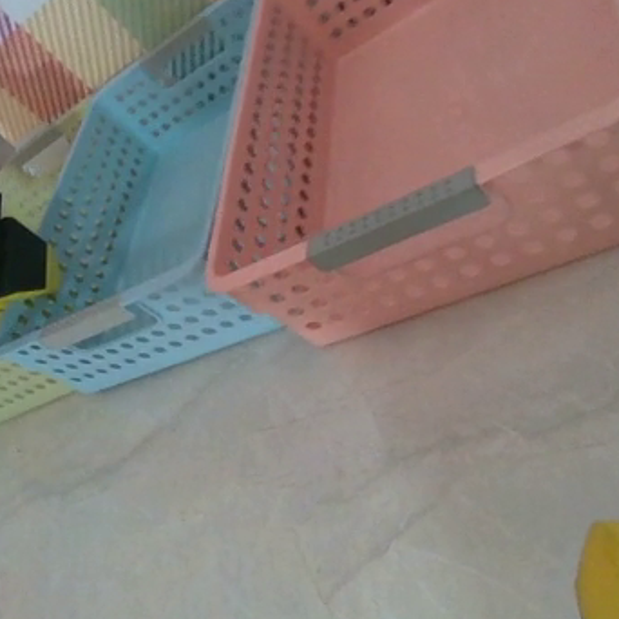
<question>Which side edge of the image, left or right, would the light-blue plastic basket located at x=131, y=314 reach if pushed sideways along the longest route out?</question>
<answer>Right.</answer>
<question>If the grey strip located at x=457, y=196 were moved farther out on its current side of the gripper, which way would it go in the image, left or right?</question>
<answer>Right.</answer>
